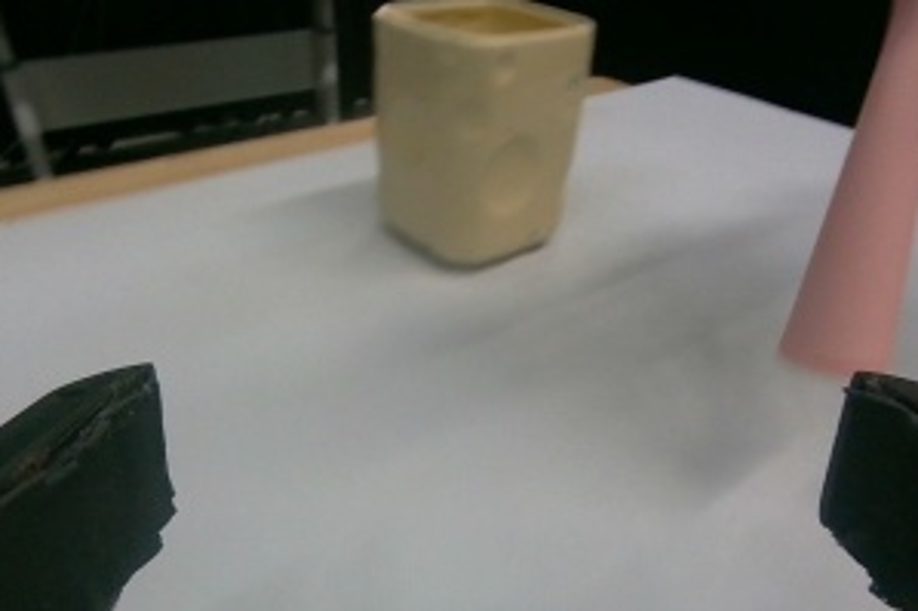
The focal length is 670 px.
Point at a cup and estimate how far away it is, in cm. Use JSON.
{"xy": [480, 59], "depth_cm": 27.6}
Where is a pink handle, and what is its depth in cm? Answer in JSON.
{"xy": [842, 330], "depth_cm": 18.8}
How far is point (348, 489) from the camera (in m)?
0.225
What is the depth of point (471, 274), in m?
0.341
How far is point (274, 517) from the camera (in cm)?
21.5
